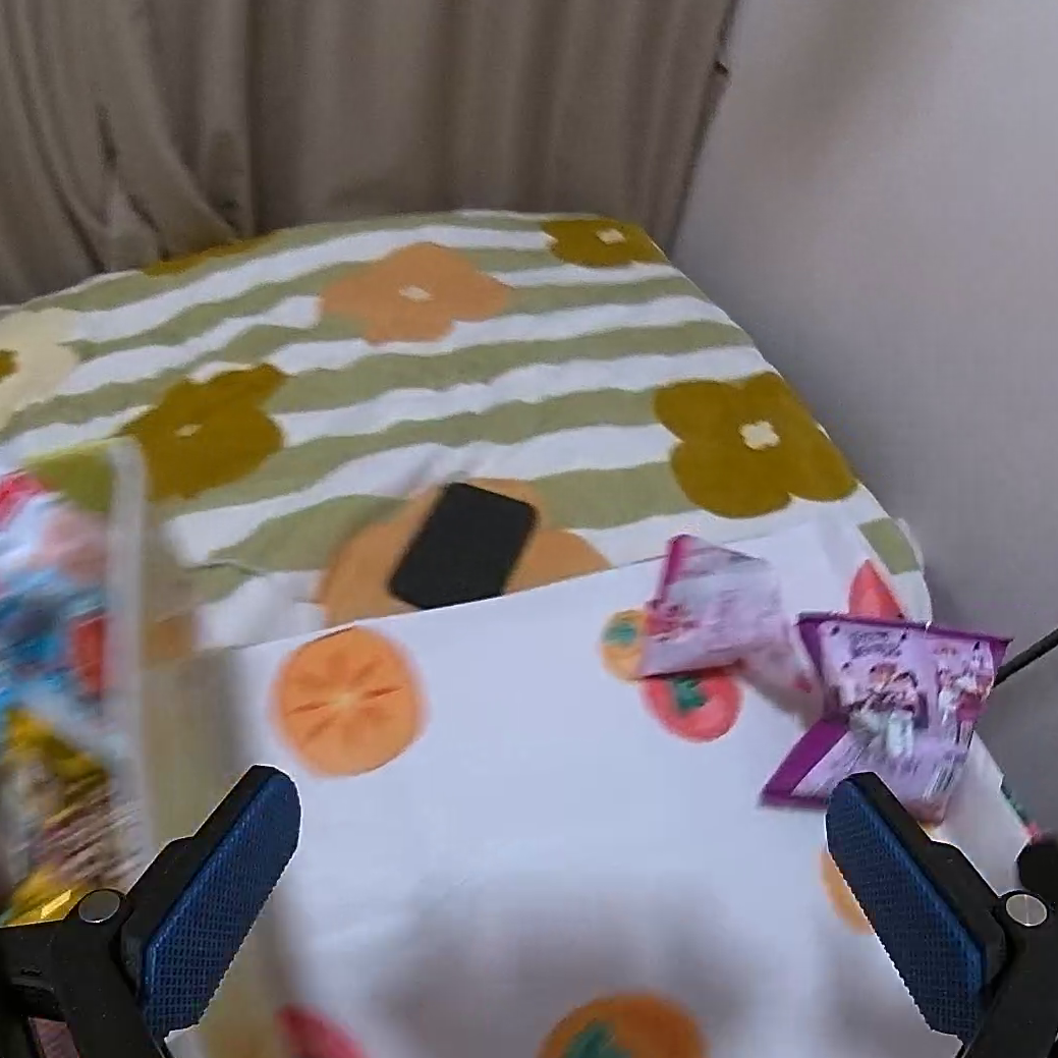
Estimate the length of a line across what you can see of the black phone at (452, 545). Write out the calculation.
Real size ≈ 10.4 cm
Endpoints: (419, 529), (509, 574)
Apparent size = sqrt((509 - 419)^2 + (574 - 529)^2) = 101 px
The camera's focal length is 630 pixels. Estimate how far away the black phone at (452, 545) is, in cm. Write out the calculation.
Depth = focal length * real size / apparent size = 630 * 10.4 / 101 = 64.9 cm
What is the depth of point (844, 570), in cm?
42.8
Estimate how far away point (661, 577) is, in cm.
41.8
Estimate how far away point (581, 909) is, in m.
0.29
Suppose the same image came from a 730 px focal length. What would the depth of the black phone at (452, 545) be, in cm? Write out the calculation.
Depth = focal length * real size / apparent size = 730 * 10.4 / 101 = 75.2 cm
